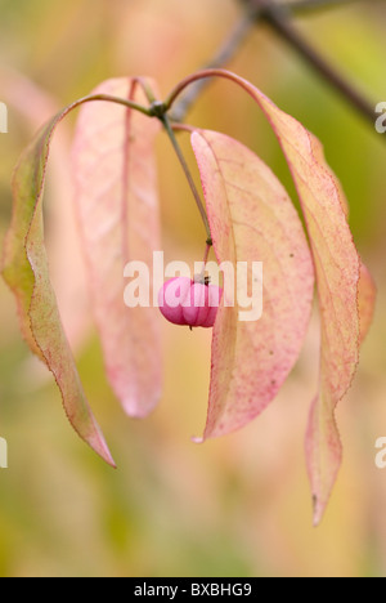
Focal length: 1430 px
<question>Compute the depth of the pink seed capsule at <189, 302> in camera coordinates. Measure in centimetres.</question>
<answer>27 cm</answer>
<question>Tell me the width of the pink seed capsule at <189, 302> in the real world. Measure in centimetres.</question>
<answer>1 cm</answer>
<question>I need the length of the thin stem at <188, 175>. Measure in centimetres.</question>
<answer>3 cm</answer>
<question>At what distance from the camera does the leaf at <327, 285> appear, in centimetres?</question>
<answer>26 cm</answer>
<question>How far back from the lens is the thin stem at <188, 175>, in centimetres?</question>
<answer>28 cm</answer>
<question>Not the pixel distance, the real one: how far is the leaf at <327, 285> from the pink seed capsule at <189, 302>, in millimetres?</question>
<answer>28 mm</answer>
